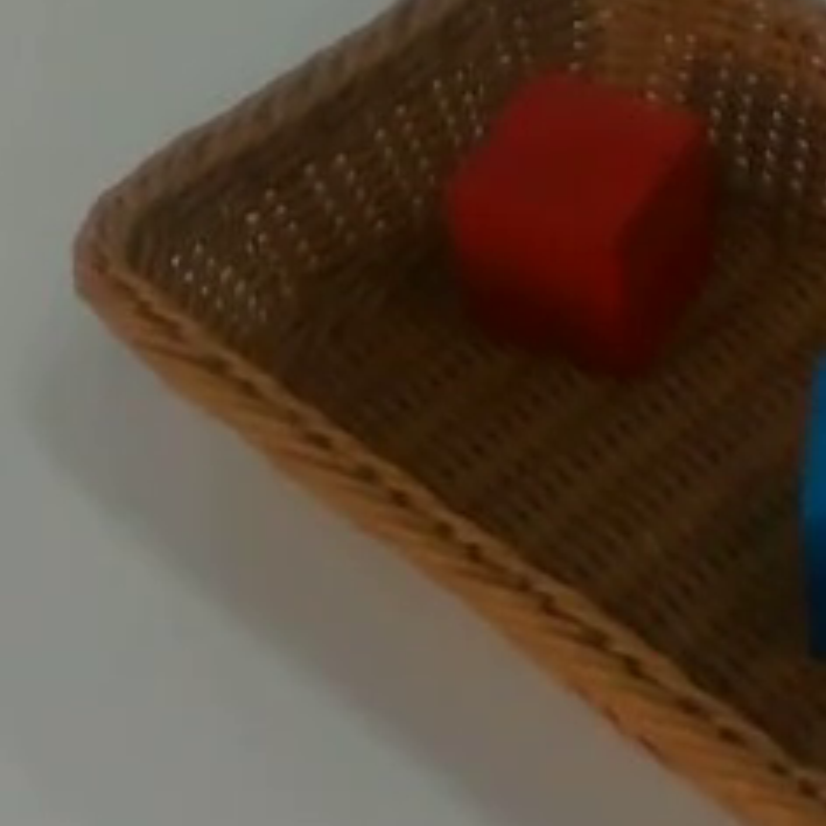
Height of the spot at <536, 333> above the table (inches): 0.8
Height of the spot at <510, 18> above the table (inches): 2.0
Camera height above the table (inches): 15.7
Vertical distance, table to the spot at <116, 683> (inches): 0.0
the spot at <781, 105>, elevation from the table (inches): 1.6
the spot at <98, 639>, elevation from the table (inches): 0.0
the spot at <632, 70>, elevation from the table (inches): 1.2
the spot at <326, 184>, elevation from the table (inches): 1.6
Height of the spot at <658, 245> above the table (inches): 1.7
